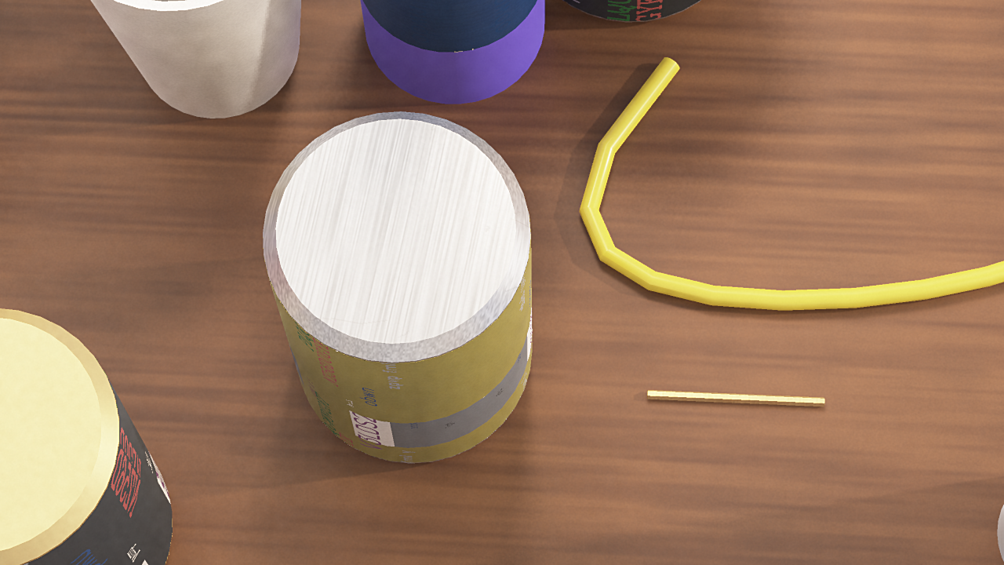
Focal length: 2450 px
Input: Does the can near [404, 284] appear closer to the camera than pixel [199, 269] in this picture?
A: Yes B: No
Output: A
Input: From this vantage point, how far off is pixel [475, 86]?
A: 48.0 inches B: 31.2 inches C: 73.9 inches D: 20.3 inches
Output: B
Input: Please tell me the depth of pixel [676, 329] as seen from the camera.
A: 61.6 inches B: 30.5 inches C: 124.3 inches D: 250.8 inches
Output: B
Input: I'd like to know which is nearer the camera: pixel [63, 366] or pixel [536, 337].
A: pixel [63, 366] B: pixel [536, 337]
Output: A
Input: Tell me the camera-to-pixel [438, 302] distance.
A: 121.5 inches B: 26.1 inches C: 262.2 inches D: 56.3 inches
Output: B
